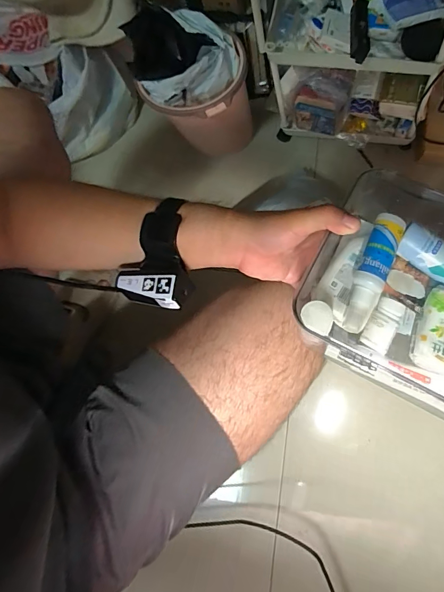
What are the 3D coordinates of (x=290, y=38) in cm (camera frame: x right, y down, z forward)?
(11.9, -44.2, 55.1)

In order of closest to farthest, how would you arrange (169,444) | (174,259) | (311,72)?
(174,259)
(169,444)
(311,72)

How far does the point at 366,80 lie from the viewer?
0.653 metres

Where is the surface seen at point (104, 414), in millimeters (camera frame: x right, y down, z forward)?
(-111, 114, 475)

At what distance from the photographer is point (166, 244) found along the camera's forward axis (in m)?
0.372

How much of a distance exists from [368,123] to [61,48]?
2.178 ft

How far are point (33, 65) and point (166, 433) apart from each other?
0.828 metres

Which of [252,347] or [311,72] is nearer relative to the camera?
[252,347]

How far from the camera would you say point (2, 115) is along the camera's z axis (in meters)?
0.504

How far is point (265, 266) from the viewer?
14.61 inches

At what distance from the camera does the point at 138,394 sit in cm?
47.3

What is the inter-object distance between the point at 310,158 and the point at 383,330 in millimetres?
627

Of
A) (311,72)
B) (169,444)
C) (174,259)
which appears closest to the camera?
(174,259)

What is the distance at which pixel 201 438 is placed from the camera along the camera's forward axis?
44.7 cm

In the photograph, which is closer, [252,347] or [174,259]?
[174,259]

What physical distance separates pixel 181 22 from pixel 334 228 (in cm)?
59.1

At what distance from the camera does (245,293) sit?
0.503 m

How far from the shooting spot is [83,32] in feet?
2.515

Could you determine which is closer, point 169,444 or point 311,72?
point 169,444

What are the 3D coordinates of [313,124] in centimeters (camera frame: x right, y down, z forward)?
(20.0, -36.9, 71.2)

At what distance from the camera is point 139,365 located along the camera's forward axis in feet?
1.659

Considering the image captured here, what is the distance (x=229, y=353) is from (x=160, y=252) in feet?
0.497

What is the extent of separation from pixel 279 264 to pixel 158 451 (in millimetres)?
228
